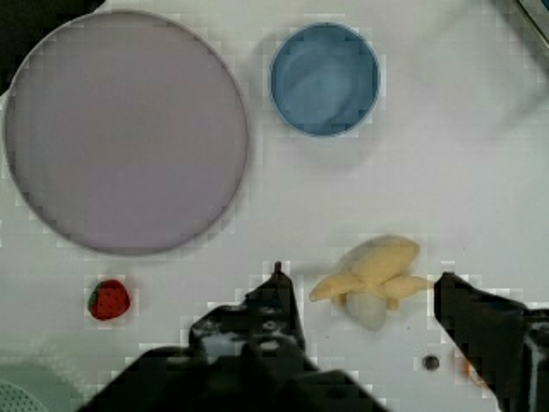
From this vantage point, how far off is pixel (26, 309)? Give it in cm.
56.8 cm
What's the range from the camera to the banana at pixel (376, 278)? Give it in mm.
560 mm
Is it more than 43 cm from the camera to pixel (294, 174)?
yep
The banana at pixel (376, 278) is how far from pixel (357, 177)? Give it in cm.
11.1 cm
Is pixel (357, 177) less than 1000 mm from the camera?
yep
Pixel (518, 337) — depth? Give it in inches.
5.2 in
